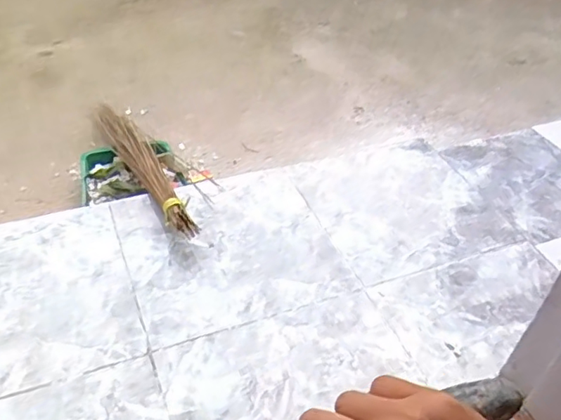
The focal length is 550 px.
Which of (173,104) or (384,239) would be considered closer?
(384,239)

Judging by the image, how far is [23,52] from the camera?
6.075 ft

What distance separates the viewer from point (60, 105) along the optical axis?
1.617m

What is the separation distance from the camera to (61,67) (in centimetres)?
178.3

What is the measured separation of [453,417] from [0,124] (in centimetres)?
161.5

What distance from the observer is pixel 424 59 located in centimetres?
192.5

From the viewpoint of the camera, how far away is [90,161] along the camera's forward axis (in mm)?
1369

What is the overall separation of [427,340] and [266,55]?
4.345 ft

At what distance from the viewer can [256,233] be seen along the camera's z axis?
1.118 m

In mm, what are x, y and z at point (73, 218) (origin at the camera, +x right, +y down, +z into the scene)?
(-421, 16, 1116)

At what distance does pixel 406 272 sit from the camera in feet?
3.503

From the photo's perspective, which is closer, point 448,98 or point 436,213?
point 436,213

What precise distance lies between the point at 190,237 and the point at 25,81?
1.016 m

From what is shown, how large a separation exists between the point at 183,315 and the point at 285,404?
0.237 meters

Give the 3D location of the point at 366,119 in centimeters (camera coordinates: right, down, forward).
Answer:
(26.0, -27.2, 165.5)

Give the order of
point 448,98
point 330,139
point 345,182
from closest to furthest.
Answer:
point 345,182, point 330,139, point 448,98

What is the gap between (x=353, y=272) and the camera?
1.056 metres

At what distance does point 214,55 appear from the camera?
188.9cm

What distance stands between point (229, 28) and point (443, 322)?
1531 millimetres

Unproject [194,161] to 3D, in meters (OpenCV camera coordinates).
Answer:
(-0.232, -0.132, 1.480)

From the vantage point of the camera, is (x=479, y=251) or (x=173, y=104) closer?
(x=479, y=251)

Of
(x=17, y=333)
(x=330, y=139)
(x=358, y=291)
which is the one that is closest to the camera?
(x=17, y=333)

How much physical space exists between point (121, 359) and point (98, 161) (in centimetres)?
64.0
